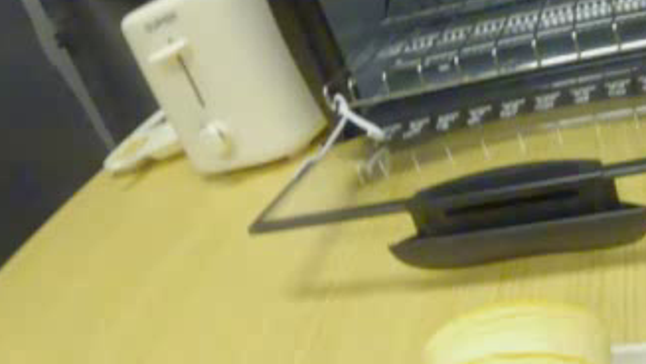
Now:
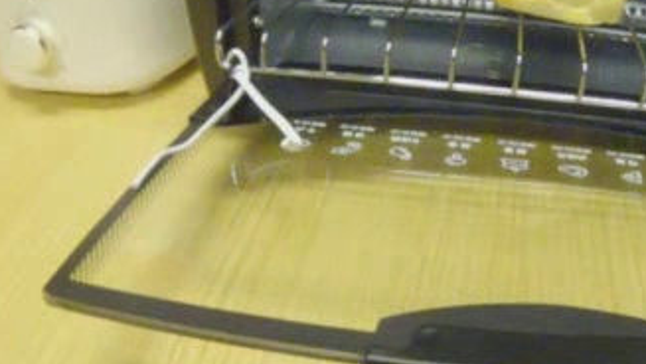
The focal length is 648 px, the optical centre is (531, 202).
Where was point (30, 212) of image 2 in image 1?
[232, 246]
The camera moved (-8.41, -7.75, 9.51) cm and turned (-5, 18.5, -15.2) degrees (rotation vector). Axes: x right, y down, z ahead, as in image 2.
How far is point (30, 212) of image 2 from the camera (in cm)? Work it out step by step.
In image 1: (232, 246)
Lens distortion: too large to triangulate
Estimated depth ≈ 20.7 cm
